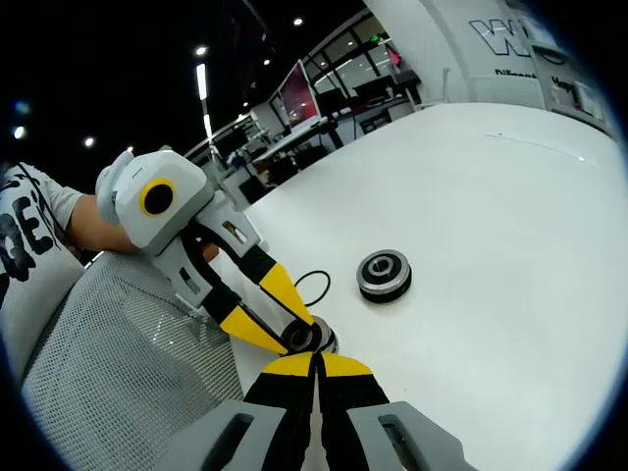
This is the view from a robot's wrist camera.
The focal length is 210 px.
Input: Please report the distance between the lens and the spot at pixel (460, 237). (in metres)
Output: 0.15 metres
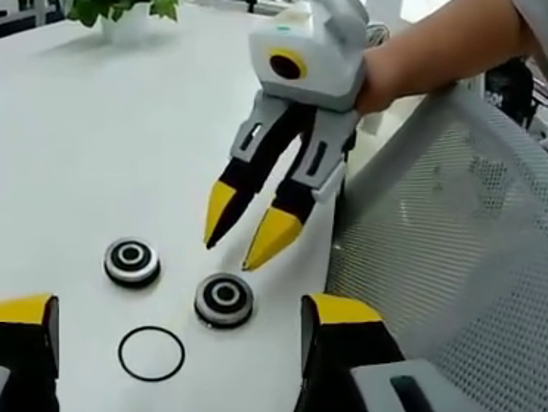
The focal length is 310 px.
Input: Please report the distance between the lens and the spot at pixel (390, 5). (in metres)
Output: 4.13 metres
